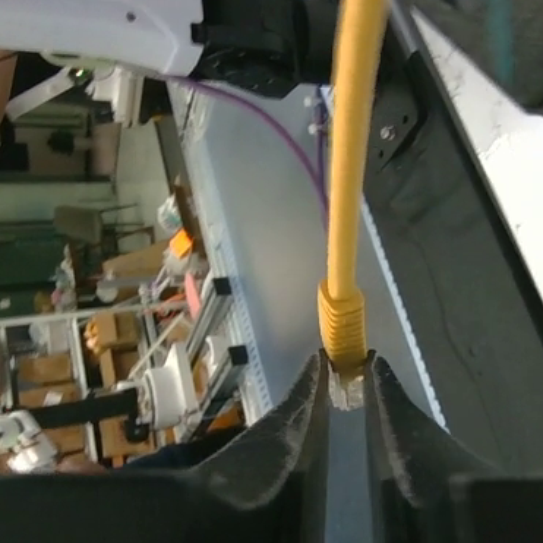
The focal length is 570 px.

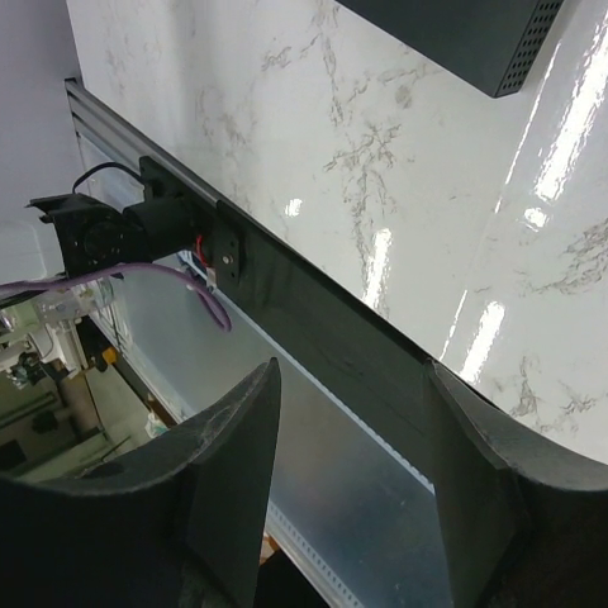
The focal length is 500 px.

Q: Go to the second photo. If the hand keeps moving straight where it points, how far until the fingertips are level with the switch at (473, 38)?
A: 161 mm
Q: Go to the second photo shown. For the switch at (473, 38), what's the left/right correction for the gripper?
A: right by 57 mm
